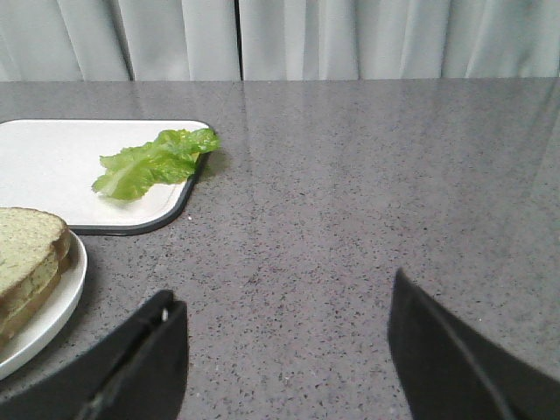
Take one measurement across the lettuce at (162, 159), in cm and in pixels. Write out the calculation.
Real size ≈ 14.6 cm
Edges: (92, 188), (217, 138)
Size in the image = √((217 − 92)² + (188 − 138)²) = 135 px
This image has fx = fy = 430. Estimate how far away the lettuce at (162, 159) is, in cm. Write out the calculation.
Distance = focal length × real size ÷ size in the image = 430 × 14.6 ÷ 135 = 46.5 cm
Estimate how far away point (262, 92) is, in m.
0.71
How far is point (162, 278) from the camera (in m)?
0.35
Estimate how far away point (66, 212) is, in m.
0.43
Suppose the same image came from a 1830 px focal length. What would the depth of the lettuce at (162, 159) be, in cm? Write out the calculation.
Distance = focal length × real size ÷ size in the image = 1830 × 14.6 ÷ 135 = 197.9 cm
